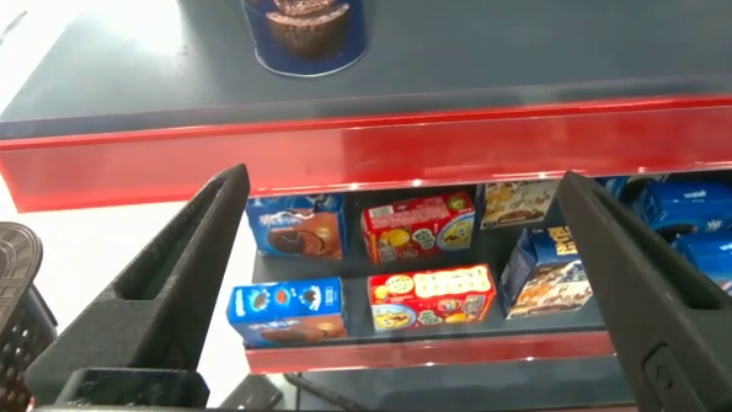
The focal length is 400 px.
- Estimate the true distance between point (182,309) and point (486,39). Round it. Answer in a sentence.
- As the crow flies, point (182,309) to point (486,39) is 22 cm.
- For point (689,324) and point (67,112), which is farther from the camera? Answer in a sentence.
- When point (689,324) and point (67,112) are compared by camera distance, the farther is point (67,112).
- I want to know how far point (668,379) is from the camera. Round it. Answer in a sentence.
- Along the camera's viewing axis, point (668,379) is 8 cm out.
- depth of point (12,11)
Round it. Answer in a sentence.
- Along the camera's viewing axis, point (12,11) is 185 cm out.
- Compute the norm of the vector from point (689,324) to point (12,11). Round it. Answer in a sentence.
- The 3D distance between point (689,324) and point (12,11) comes to 261 cm.
